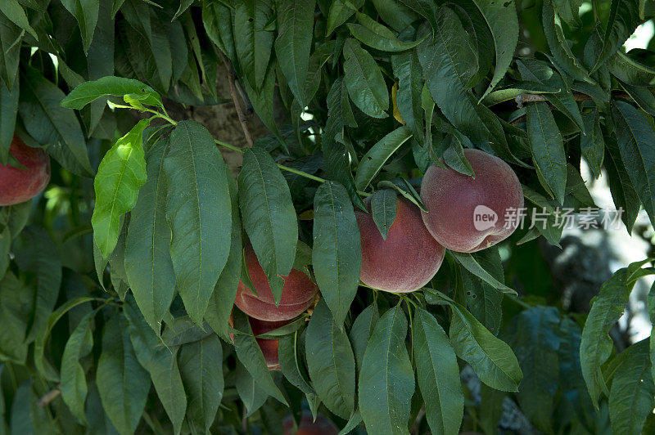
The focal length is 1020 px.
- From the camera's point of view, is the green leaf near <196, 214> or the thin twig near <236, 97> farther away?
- the thin twig
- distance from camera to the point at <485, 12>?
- 70.2 cm
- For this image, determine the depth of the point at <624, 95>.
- 76.6 cm
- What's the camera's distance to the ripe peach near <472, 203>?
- 71.0 cm
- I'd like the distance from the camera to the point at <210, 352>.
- 83.5 cm
